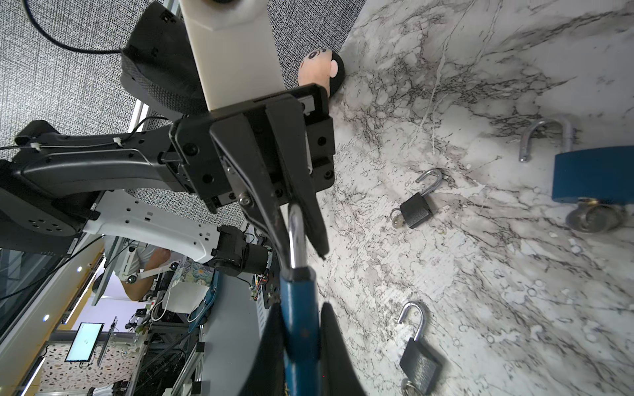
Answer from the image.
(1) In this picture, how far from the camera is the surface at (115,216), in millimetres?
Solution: about 344 millimetres
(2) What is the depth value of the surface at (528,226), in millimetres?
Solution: about 180 millimetres
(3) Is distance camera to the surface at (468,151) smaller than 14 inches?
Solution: yep
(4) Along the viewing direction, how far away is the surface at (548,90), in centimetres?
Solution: about 19.8 centimetres
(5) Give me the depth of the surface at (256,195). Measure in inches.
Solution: about 3.8 inches
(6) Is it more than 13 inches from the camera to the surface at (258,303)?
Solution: yep
